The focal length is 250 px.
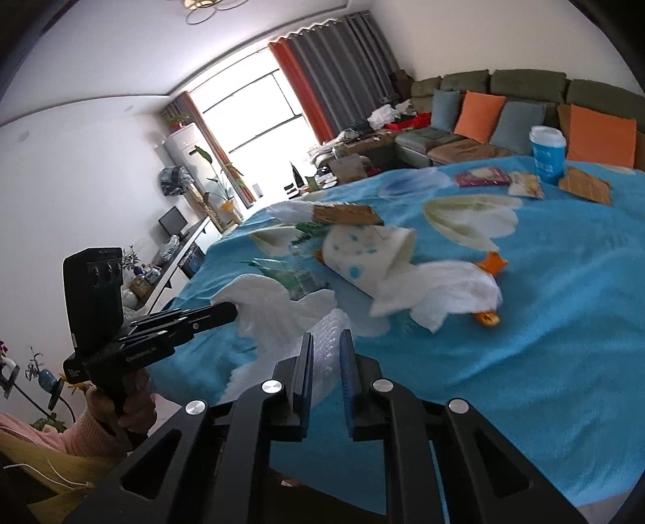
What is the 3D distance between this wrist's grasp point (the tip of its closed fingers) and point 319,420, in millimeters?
66

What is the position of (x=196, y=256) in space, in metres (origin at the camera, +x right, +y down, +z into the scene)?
(-1.303, -0.226, 2.278)

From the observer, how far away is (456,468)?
43mm

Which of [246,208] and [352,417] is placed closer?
[352,417]

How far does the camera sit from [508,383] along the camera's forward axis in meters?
0.114

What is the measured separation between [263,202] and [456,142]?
2.836 metres

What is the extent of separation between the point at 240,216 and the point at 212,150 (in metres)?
1.137

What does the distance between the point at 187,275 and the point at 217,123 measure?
2.696 m

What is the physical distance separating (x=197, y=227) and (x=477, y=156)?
2.796 meters

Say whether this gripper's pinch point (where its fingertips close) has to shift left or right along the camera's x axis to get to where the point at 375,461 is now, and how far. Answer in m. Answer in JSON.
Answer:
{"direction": "right", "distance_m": 0.030}

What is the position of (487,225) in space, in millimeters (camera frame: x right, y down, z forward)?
(177, -58, 222)

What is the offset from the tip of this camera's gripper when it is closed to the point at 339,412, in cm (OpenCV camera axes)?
(0.9, 5.5, 2.3)

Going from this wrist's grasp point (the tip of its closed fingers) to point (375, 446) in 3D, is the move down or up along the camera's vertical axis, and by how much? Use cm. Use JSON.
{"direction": "down", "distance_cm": 6.7}

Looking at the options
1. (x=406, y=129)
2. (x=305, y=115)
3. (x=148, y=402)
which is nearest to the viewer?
(x=148, y=402)

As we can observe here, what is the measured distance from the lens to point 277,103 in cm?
306.7

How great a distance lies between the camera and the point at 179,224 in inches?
99.78

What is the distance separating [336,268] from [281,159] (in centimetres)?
403.3

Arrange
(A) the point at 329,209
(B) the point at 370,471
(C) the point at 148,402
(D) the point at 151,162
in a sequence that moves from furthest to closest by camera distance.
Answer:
(D) the point at 151,162 → (A) the point at 329,209 → (C) the point at 148,402 → (B) the point at 370,471

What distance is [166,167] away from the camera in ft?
8.401

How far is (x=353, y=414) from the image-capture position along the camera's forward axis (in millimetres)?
66

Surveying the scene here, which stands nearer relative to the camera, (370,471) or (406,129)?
(370,471)

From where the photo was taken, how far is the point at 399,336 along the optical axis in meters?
0.180

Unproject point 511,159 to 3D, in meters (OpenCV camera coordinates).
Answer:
(0.309, -0.198, 0.285)

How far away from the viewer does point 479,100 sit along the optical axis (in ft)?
3.643

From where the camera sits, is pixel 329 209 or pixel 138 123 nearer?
pixel 329 209

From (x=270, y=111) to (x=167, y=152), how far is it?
1695 mm

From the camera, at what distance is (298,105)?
114.15 inches
